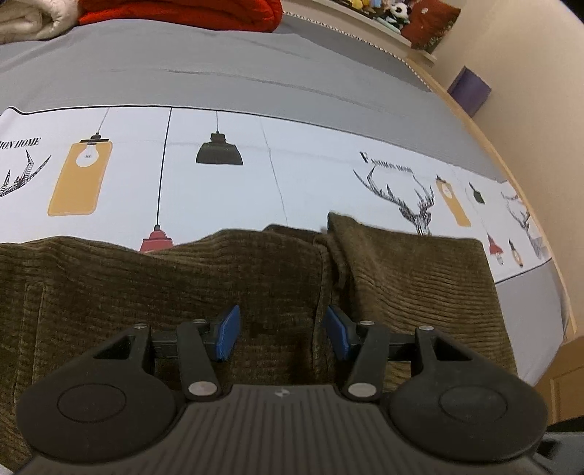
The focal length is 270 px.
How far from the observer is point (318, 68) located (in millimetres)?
567

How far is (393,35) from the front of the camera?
1026 mm

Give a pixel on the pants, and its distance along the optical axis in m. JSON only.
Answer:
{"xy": [164, 292], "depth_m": 0.175}

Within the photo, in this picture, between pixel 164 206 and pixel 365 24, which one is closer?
pixel 164 206

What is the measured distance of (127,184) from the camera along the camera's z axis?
0.239m

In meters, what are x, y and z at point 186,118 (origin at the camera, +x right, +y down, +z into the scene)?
(-0.131, -0.167, 0.318)

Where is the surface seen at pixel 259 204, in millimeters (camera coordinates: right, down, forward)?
(-27, -43, 285)

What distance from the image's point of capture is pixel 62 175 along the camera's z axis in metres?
0.213

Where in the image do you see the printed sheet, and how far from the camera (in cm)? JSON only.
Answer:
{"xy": [292, 168], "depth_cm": 33.3}

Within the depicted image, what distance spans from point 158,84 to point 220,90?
0.101 meters

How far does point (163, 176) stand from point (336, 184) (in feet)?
0.697

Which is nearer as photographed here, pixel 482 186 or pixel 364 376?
pixel 364 376

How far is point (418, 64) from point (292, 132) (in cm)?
138.6

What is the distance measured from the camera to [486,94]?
1012 millimetres

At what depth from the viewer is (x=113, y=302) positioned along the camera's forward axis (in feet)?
0.535

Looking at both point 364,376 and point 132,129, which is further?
point 132,129

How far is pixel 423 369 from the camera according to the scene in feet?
0.209

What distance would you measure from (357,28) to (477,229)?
3.829 feet

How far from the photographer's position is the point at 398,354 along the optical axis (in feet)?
0.283
